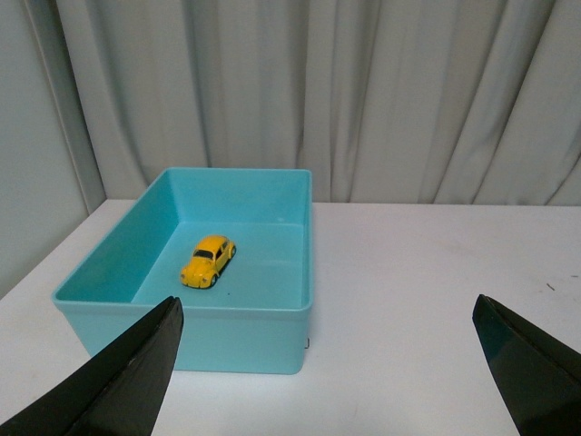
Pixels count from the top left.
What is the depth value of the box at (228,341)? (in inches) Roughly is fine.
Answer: 14in
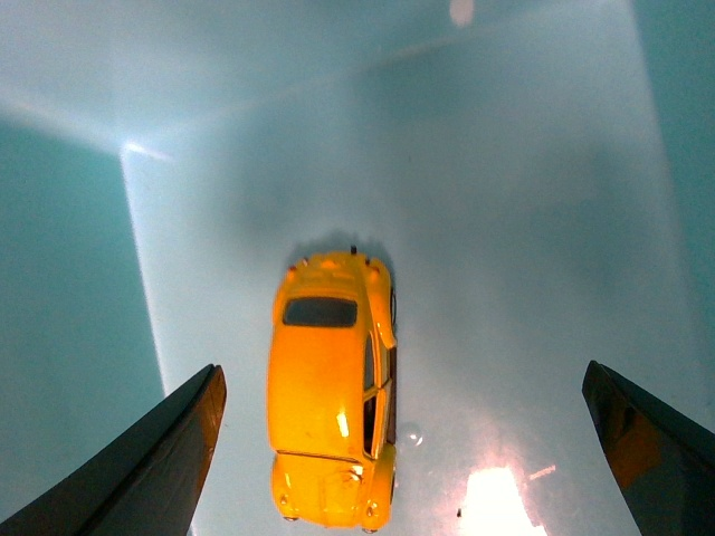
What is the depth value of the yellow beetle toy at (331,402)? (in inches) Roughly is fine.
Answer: 6in
